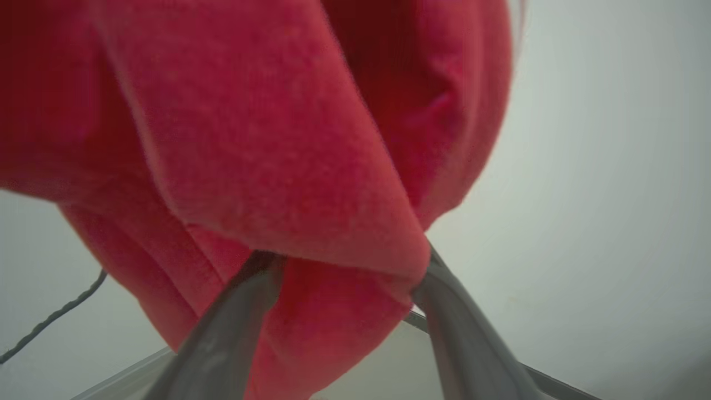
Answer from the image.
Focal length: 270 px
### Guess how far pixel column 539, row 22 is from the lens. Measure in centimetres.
about 41.3 centimetres

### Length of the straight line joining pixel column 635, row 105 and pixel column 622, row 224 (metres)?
about 0.180 metres

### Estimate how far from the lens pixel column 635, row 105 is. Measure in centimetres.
about 37.1 centimetres

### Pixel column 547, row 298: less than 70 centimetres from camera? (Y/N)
Y

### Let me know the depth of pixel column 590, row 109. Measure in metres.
about 0.407 metres

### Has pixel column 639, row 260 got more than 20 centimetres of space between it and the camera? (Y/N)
Y

